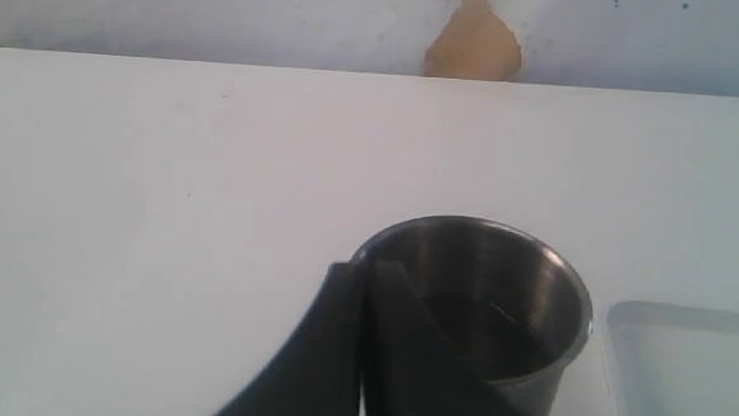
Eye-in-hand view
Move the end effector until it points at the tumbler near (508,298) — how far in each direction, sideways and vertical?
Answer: To face the tumbler near (508,298) head-on, the hand should translate 64 mm right and 88 mm down.
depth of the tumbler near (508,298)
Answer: The picture puts the tumbler near (508,298) at a depth of 265 mm.
